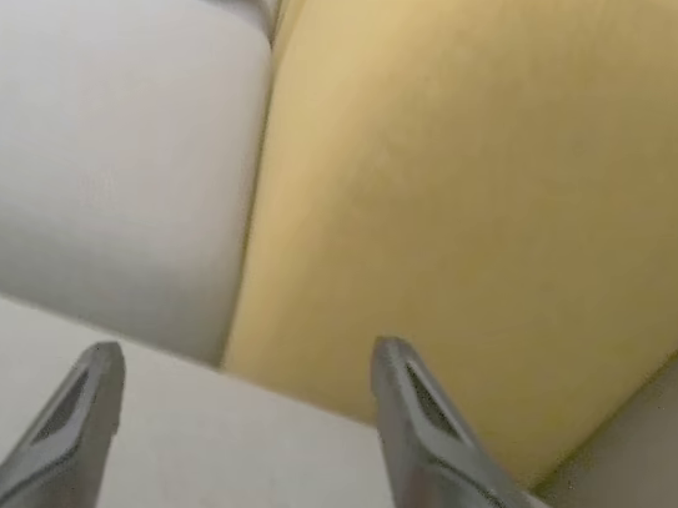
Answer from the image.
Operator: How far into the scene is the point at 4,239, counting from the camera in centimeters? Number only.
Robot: 47.8
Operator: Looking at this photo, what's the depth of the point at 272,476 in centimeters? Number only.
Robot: 33.3
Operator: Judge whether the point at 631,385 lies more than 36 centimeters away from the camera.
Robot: yes
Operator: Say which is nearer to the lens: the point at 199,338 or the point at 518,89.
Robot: point at 518,89
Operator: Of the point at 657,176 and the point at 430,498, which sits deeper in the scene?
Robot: point at 657,176
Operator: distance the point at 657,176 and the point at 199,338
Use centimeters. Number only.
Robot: 37.2
